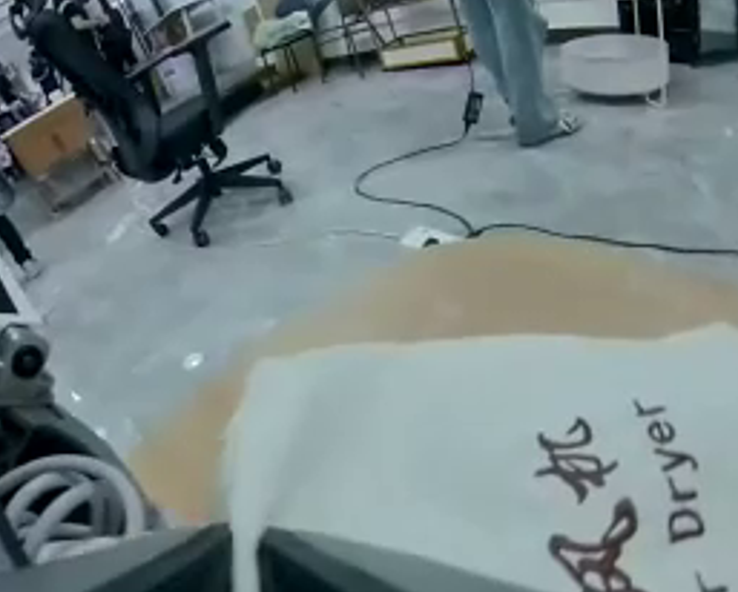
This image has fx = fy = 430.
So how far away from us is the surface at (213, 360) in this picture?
104 centimeters.
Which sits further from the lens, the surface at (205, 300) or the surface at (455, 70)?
The surface at (455, 70).
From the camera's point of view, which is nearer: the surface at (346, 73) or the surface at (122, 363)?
The surface at (122, 363).
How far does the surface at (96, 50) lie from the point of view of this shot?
111 centimeters.
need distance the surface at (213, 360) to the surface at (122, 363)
34 centimeters.
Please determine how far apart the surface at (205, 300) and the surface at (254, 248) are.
27 centimeters.
